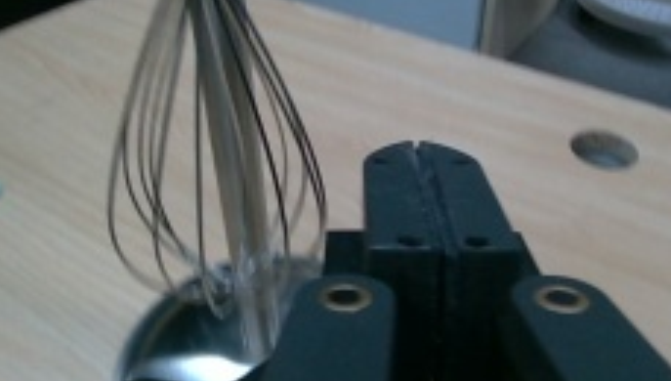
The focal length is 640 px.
[request] How far is pixel (464, 338) located from pixel (640, 279)? Answer in inches.
[reply] 12.9 in
[request] Could you tell me how far apart pixel (438, 133) and pixel (613, 174) really are? Answer in inches.
[reply] 5.1 in
[request] Between pixel (613, 174) and pixel (552, 10), which is nearer the lens?
[reply] Pixel (613, 174)
[request] Depth estimate for pixel (640, 279), please. Answer in inches.
[reply] 14.3 in
[request] What's the as-the-crow-flies distance from pixel (552, 10) to pixel (669, 227)? Answer in inches.
[reply] 66.4 in
[request] Find the depth of pixel (669, 227). Answer in inches.
[reply] 15.6 in
